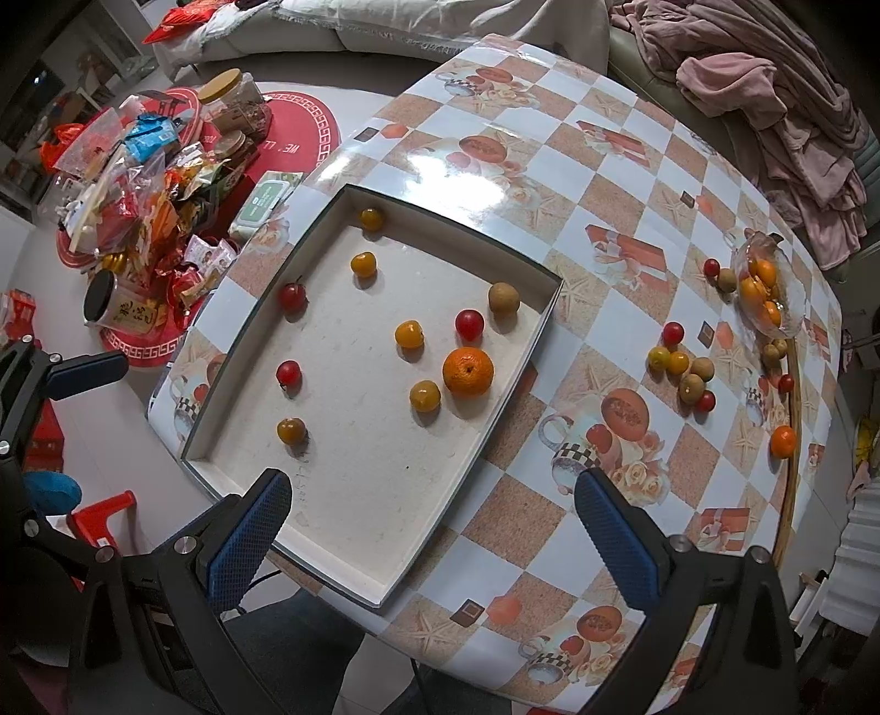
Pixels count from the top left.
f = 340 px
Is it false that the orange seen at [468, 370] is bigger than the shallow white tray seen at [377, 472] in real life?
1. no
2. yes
2. yes

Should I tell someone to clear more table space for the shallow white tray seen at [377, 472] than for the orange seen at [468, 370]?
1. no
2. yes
2. yes

